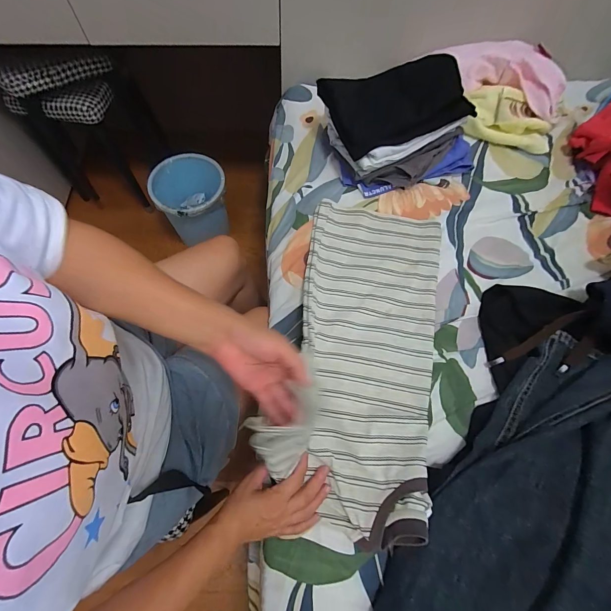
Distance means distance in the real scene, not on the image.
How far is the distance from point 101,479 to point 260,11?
2.946ft

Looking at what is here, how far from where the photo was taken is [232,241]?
64.8 centimetres

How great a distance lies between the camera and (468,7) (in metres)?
0.670

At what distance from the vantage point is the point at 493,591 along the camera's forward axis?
1.206 feet

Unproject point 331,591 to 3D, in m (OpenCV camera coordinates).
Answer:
(0.032, 0.372, 0.393)

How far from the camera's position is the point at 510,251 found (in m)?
0.595

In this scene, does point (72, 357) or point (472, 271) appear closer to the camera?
point (72, 357)

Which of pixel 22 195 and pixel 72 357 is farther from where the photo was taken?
pixel 22 195

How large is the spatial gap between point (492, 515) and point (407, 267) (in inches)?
14.75

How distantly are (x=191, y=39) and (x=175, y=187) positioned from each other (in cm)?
41.8

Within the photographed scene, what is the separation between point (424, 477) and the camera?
408 millimetres

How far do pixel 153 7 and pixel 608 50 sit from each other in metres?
0.992

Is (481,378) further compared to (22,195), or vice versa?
(481,378)

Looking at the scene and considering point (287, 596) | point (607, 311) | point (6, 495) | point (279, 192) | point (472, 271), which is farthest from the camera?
point (279, 192)

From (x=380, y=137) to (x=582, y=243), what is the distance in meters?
0.436

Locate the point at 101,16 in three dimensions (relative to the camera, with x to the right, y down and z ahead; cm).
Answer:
(-45.1, -63.4, 63.7)

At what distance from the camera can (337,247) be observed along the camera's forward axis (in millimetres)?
568

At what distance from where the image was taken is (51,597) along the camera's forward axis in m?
0.173

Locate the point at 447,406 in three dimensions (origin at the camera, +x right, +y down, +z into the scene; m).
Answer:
(0.216, 0.155, 0.478)

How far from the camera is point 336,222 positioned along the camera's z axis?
584mm

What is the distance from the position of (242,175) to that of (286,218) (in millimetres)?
846

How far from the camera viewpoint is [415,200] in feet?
2.050

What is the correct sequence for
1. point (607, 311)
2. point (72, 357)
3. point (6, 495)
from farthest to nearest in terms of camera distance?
1. point (607, 311)
2. point (72, 357)
3. point (6, 495)
